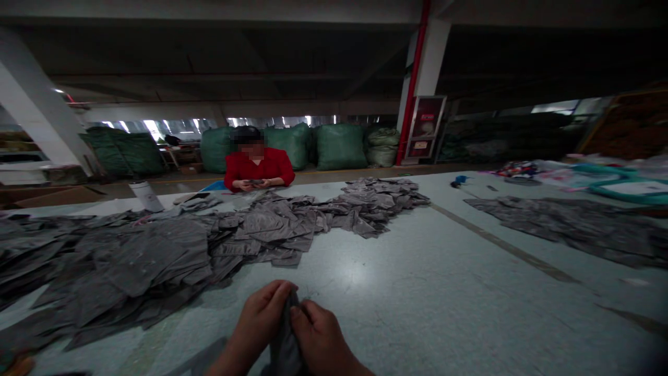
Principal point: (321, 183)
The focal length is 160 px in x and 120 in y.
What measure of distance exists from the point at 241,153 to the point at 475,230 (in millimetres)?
1332

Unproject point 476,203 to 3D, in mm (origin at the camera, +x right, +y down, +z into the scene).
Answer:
(819, 140, 846)

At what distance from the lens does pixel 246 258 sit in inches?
18.66

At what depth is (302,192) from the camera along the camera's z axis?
42.44 inches

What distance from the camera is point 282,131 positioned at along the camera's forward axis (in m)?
4.056

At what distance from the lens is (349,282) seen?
411 mm

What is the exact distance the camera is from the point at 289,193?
1045 mm

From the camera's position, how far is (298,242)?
55.0 centimetres

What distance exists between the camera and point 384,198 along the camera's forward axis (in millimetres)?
777

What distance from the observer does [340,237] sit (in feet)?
1.938

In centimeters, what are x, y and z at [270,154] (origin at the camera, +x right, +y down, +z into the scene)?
(-38.7, -27.5, 117.3)

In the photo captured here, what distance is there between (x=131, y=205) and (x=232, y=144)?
695 millimetres

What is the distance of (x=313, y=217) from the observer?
0.646 meters

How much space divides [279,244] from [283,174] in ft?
2.515

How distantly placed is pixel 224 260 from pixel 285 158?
3.088 feet

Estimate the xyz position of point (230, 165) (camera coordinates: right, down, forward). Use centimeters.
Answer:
(-63.9, -15.9, 111.2)
